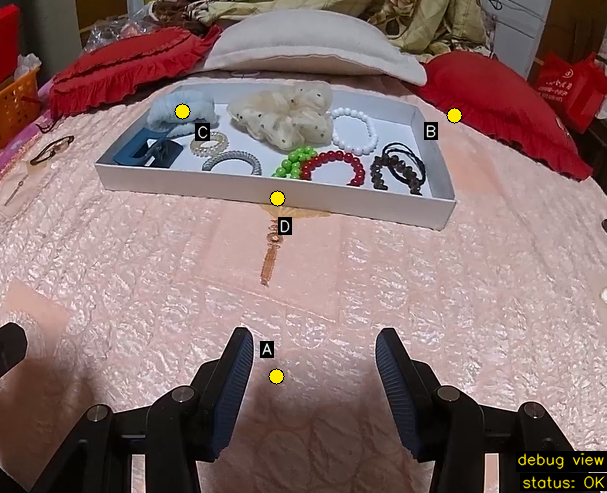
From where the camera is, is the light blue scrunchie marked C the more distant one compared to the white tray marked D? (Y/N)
Y
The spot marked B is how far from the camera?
42.6 centimeters
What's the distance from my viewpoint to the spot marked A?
16.2 centimeters
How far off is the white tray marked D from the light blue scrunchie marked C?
18.1 centimeters
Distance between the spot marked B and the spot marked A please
47.9 centimeters
